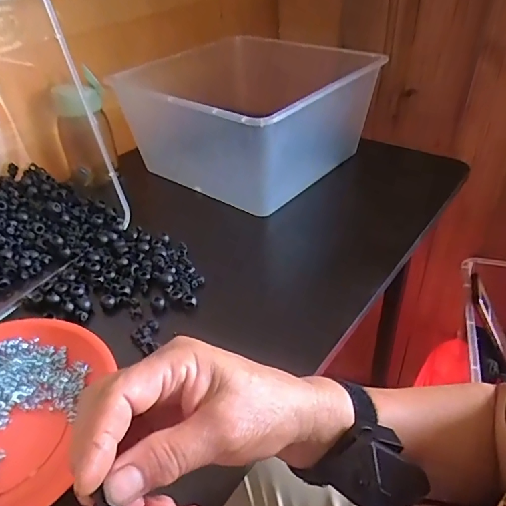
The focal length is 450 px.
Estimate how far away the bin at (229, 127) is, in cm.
67.8
